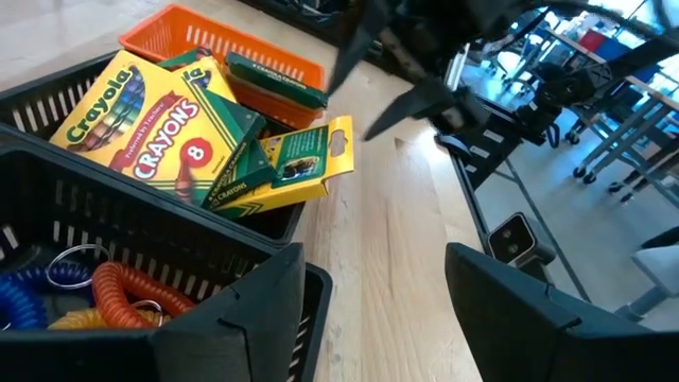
Q: How distant is the box at (150, 125) from the gripper fingertips, in cm? A rough figure will do.
A: Roughly 16 centimetres.
Q: The orange tray at (177, 30): offset from the fingertips, in the hand frame, in cm? A rough figure will do.
A: 16 centimetres left, 9 centimetres up, 24 centimetres forward.
Q: Next target the black tray at (27, 115): what gripper-frame move gets the fingertips there, in cm? A rough figure will do.
A: 17 centimetres left, 3 centimetres up, 8 centimetres forward.
